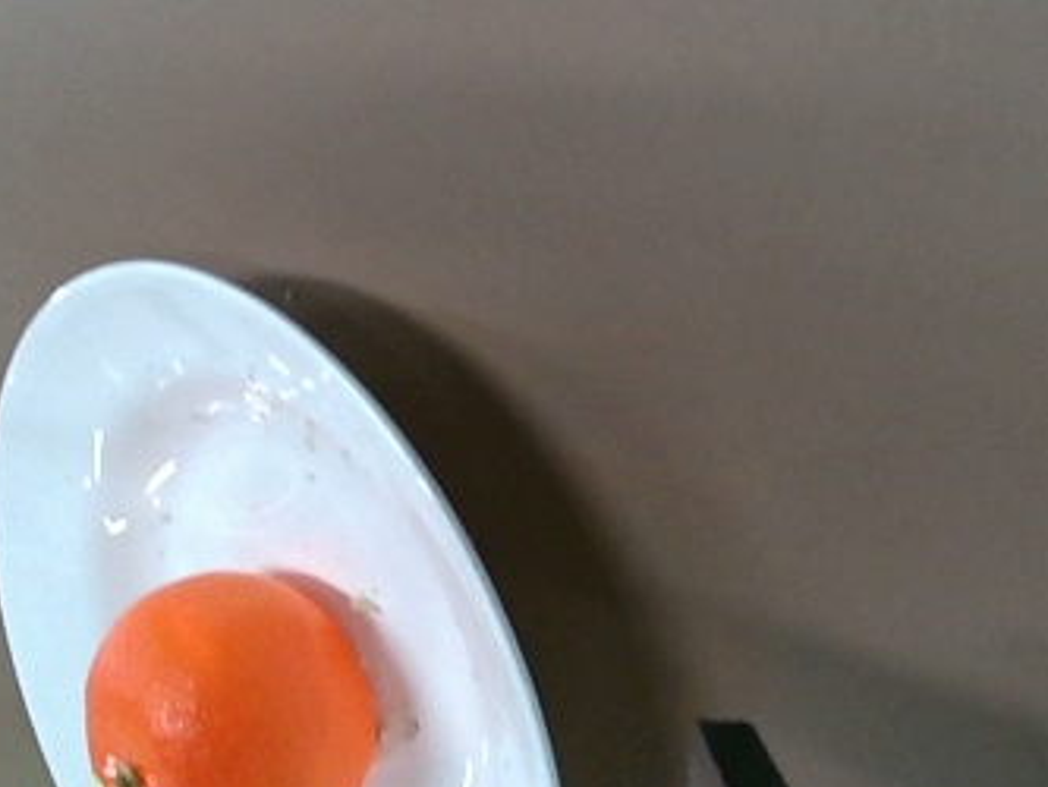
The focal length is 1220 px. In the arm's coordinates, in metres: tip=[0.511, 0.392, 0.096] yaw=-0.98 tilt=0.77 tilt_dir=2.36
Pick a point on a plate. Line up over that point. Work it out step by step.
Plate: at (180, 439)
Spot straight below the gripper: (723, 515)
Gap right in the picture ≈ -0.161 m
Gap up in the picture ≈ -0.022 m, ignoring height (the point only appears above the landing spot because of the viewpoint)
Picture right, in the arm's axes = (cos(yaw), sin(yaw)) = (cos(-0.98), sin(-0.98)) = (0.557, -0.830)
Picture up, in the arm's axes = (-sin(yaw), cos(yaw)) = (0.830, 0.557)
Move = gap right × picture right + gap up × picture up = -0.161 × (0.557, -0.830) + (-0.022) × (0.830, 0.557) = (-0.108, 0.121) m
Target = tip + move = (0.511, 0.392) + (-0.108, 0.121) = (0.403, 0.513) m
Length of the move = √((-0.108)² + 0.121²) = 0.162 m
Lined up before moving (within 0.02 m)? 0.162 ≥ 0.02, so no
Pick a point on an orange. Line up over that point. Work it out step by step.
Orange: at (231, 700)
Spot straight below the gripper: (723, 515)
Gap right in the picture ≈ -0.093 m
Gap up in the picture ≈ -0.057 m
Picture right, in the arm's axes = (cos(yaw), sin(yaw)) = (cos(-0.98), sin(-0.98)) = (0.557, -0.830)
Picture up, in the arm's axes = (-sin(yaw), cos(yaw)) = (0.830, 0.557)
Move = gap right × picture right + gap up × picture up = -0.093 × (0.557, -0.830) + (-0.057) × (0.830, 0.557) = (-0.099, 0.045) m
Target = tip + move = (0.511, 0.392) + (-0.099, 0.045) = (0.412, 0.437) m
Length of the move = √((-0.099)² + 0.045²) = 0.109 m
Lined up before moving (within 0.02 m)? 0.109 ≥ 0.02, so no
